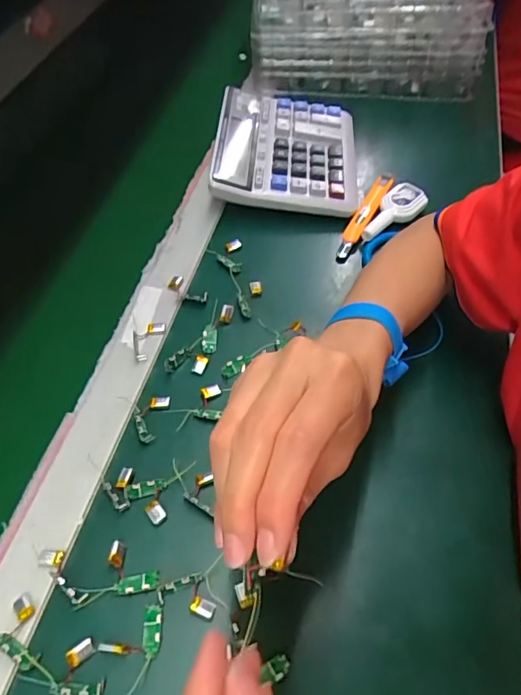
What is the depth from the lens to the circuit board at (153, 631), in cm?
31.0
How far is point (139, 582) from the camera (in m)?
0.323
